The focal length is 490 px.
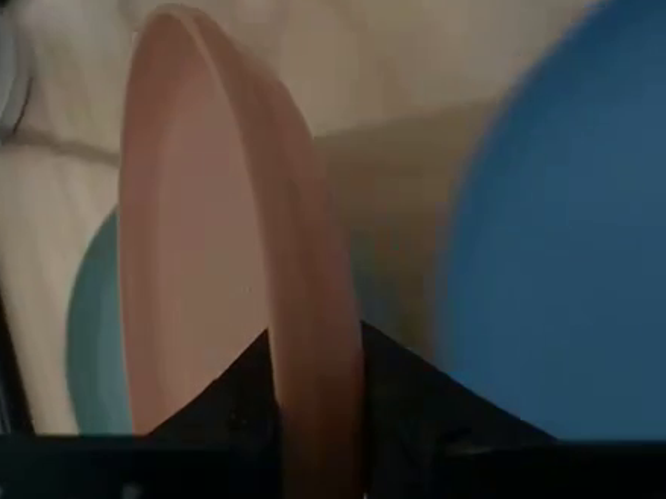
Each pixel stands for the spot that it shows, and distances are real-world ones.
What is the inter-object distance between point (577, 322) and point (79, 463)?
0.559 feet

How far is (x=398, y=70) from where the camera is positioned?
26.4 cm

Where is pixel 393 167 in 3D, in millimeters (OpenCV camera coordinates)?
(25, -35, 215)

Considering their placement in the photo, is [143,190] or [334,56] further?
[334,56]

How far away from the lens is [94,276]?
0.873 ft

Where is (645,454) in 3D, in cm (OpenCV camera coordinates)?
(2.2, 1.5, 3.7)

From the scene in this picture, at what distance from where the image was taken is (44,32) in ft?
1.374

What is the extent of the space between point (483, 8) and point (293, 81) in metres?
0.107

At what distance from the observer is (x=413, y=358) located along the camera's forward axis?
0.281 ft

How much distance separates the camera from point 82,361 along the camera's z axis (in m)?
0.261

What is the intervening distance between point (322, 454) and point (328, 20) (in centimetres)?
26.6

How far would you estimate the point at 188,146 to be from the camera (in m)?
0.189

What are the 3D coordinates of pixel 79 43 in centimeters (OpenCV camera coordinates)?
(-21.2, -17.3, 39.2)

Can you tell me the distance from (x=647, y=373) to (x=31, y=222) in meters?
0.450

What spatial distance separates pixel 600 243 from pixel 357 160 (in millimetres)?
101

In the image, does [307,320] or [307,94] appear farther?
[307,94]

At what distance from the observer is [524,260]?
0.166m

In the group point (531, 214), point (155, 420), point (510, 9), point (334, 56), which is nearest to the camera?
point (531, 214)

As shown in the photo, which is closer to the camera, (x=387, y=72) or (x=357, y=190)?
(x=357, y=190)

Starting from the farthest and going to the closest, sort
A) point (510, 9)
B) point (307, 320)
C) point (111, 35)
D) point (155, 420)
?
point (111, 35) → point (510, 9) → point (155, 420) → point (307, 320)

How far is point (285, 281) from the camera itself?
0.075 metres

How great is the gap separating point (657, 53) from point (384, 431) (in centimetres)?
13.4

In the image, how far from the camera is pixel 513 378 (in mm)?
167
